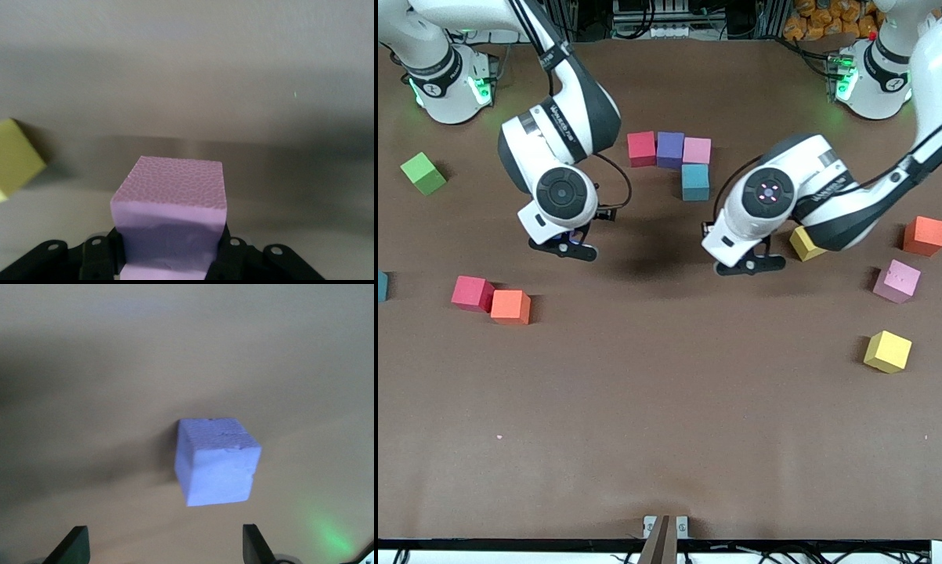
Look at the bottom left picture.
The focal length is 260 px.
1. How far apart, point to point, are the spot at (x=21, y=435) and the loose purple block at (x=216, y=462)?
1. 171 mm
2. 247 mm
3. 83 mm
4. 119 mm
1
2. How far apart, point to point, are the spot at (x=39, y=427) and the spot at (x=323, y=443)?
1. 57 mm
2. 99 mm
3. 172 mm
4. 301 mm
4
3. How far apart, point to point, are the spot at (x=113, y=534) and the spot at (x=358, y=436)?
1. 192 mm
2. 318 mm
2
